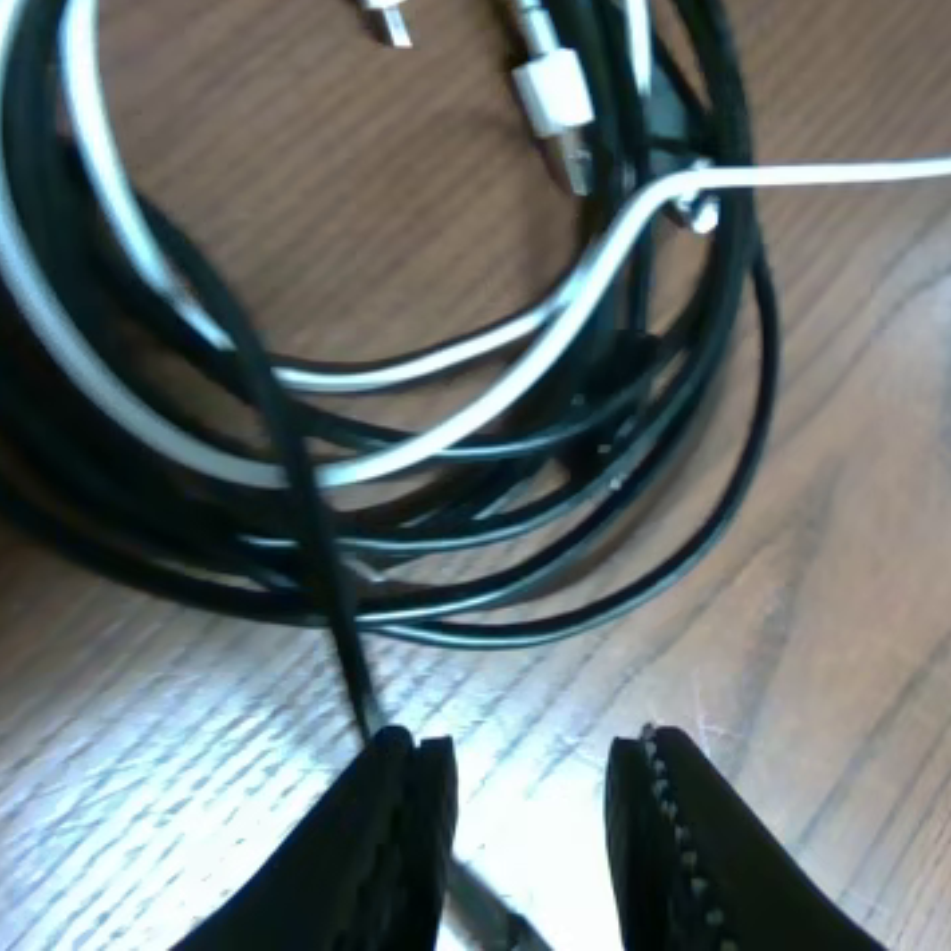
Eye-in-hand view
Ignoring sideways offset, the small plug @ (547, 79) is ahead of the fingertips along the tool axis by 10.7 cm.
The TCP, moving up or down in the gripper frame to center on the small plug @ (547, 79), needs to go 6.6 cm up.
